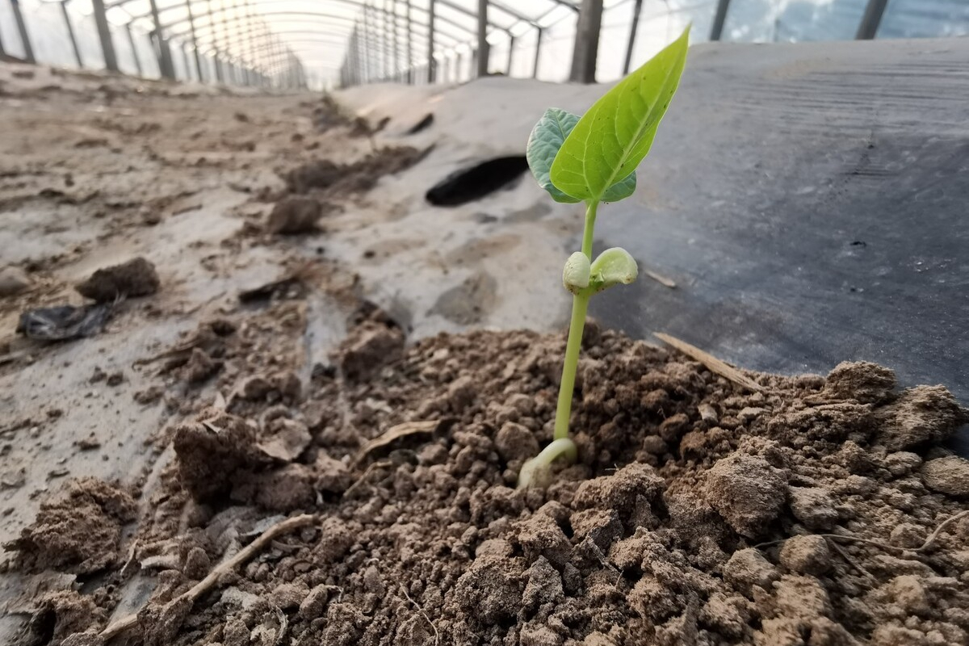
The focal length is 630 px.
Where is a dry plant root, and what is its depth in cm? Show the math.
Location: (216, 571)
Opposite edges: (102, 639), (309, 514)
Size in pixels = √((309 - 102)² + (639 - 514)²) = 242 px
Actual size ≈ 7.0 cm
Depth = focal length × actual size / size in pixels = 630 × 7.0 / 242 = 18.2 cm
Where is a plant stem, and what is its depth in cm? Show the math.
Location: (573, 335)
Opposite edges: (560, 438), (593, 202)
Size in pixels = √((593 - 560)² + (438 - 202)²) = 238 px
Actual size ≈ 7.3 cm
Depth = focal length × actual size / size in pixels = 630 × 7.3 / 238 = 19.3 cm
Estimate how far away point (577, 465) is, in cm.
19.6
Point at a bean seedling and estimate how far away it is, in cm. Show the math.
Location: (596, 178)
Opposite edges: (534, 484), (685, 31)
Size in pixels = √((685 - 534)² + (484 - 31)²) = 478 px
Actual size ≈ 13.0 cm
Depth = focal length × actual size / size in pixels = 630 × 13.0 / 478 = 17.1 cm
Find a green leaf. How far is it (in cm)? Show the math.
Location: (619, 127)
Opposite edges: (567, 194), (689, 29)
Size in pixels = √((689 - 567)² + (194 - 29)²) = 205 px
Actual size ≈ 5.3 cm
Depth = focal length × actual size / size in pixels = 630 × 5.3 / 205 = 16.3 cm
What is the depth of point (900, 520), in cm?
13.9
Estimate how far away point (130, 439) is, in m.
0.24
